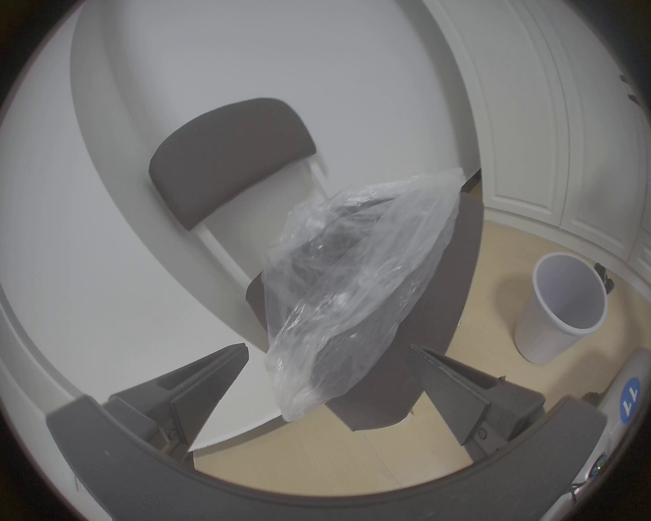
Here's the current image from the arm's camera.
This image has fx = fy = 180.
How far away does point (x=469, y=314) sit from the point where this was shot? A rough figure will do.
around 48 centimetres

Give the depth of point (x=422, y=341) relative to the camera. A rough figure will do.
around 13 centimetres

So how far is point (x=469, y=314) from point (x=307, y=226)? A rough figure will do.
around 60 centimetres

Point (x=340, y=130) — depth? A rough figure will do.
around 49 centimetres

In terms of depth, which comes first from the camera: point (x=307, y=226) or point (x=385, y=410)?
point (x=385, y=410)

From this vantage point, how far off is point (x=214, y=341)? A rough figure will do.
around 27 centimetres

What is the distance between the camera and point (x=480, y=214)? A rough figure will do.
around 22 centimetres

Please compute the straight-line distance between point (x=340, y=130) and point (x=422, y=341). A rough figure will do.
around 61 centimetres

